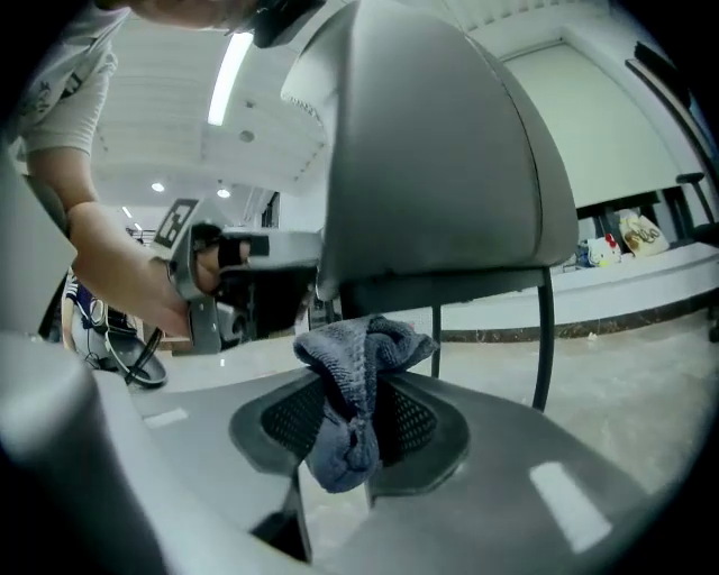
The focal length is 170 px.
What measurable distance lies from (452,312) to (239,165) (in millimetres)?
3833

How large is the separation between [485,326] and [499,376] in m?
0.520

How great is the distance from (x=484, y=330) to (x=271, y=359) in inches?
60.60

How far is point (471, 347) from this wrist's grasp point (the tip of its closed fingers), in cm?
115.4

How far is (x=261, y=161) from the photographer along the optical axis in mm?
2382

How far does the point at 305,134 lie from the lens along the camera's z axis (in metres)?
2.068

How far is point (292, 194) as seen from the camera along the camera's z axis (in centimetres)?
318.0

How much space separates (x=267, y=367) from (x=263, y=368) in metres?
0.035

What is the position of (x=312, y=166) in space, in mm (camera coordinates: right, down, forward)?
(-822, -2140, 2675)

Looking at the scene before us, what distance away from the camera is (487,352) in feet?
2.629

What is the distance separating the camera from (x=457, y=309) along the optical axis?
1123mm

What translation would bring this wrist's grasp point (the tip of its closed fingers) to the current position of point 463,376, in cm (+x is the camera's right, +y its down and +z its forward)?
(46.3, 34.8, 50.9)

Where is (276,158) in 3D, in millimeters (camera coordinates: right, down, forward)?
(-1436, -2224, 2436)

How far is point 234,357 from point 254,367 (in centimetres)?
42.3

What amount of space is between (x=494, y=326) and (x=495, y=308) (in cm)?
11.7

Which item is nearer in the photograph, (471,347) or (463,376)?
(463,376)

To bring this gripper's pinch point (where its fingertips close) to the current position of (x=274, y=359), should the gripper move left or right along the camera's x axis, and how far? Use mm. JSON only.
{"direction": "left", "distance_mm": 629}

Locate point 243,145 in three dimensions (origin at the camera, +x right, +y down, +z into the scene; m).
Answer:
(-1.839, -2.229, 1.949)

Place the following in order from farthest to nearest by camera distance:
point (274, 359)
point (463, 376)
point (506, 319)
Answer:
point (274, 359)
point (506, 319)
point (463, 376)

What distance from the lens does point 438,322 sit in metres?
0.459

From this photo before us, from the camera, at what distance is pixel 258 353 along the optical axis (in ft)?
4.413

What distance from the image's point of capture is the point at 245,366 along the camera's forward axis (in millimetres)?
995

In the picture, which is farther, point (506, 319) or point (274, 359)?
point (274, 359)

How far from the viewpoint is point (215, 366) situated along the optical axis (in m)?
0.953

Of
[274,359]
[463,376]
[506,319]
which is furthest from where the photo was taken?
[274,359]
